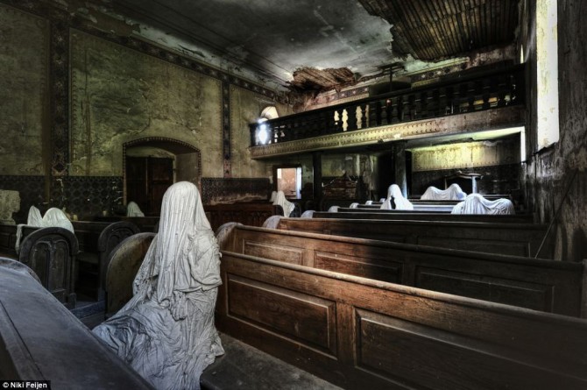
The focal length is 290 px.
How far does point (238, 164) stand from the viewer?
11.3m

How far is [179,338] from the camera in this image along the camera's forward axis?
7.31 feet

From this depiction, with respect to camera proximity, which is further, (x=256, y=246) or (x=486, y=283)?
(x=256, y=246)

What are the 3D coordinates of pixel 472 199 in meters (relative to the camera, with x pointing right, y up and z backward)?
(3.68, -0.09, -5.94)

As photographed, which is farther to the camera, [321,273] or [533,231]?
[533,231]

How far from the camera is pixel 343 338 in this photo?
6.41ft

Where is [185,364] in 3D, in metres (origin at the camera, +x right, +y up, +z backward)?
(-0.82, -1.29, -2.20)

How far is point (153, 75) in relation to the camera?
28.7 feet

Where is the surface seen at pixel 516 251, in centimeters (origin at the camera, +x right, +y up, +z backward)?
(257, -66, -333)

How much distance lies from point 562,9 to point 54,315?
414 centimetres

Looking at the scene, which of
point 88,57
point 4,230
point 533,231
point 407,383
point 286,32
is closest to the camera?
point 407,383

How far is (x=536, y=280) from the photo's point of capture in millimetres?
2121

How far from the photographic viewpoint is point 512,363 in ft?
4.45

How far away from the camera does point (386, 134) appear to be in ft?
28.0

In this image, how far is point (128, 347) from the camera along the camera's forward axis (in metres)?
2.01

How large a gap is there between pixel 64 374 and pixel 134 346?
1.31m

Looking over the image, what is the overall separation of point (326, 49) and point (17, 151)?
914 centimetres

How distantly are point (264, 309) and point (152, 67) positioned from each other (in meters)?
8.83

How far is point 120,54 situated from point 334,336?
9251 mm

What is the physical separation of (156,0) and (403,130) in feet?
24.2

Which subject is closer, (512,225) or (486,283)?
(486,283)

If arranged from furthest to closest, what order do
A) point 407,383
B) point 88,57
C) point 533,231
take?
point 88,57, point 533,231, point 407,383

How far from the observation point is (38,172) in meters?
6.62
